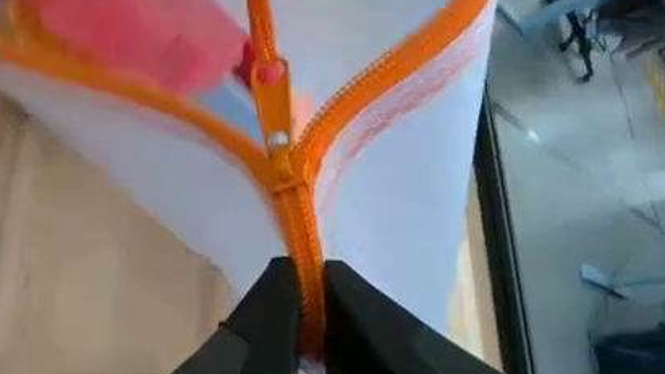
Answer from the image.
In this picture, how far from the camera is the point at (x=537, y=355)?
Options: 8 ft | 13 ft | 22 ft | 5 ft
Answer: 8 ft
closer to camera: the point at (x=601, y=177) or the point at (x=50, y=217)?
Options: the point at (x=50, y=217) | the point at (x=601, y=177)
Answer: the point at (x=50, y=217)
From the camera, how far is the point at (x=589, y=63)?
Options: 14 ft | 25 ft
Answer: 14 ft
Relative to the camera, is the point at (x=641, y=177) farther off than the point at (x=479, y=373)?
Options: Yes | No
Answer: Yes
